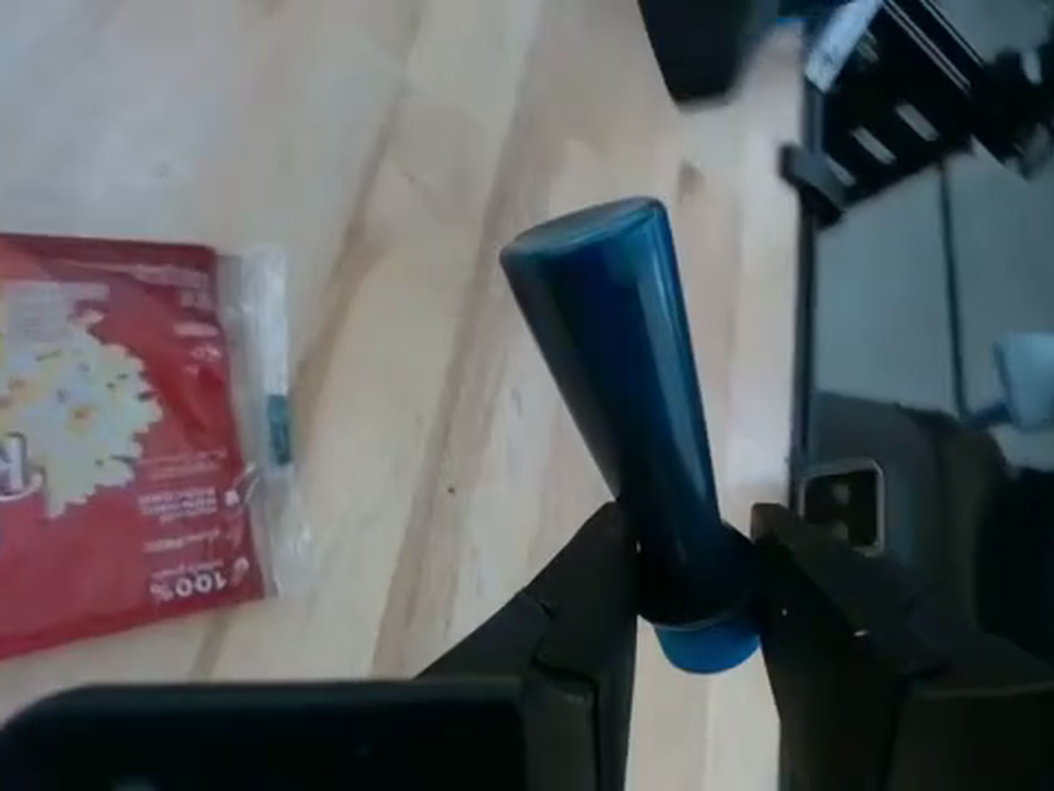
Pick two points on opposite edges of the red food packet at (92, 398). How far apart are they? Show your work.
True size ≈ 10.3 cm
Endpoints: (92, 240), (92, 636)
Apparent size = 636 - 240 = 396 px
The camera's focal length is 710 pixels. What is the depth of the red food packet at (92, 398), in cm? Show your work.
Distance = focal length · true size / apparent size = 710 · 10.3 / 396 = 18.5 cm
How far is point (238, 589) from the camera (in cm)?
18.7
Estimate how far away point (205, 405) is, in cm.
19.6
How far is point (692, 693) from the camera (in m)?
0.283
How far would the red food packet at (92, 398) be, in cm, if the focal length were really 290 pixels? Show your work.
Distance = focal length · true size / apparent size = 290 · 10.3 / 396 = 7.5 cm
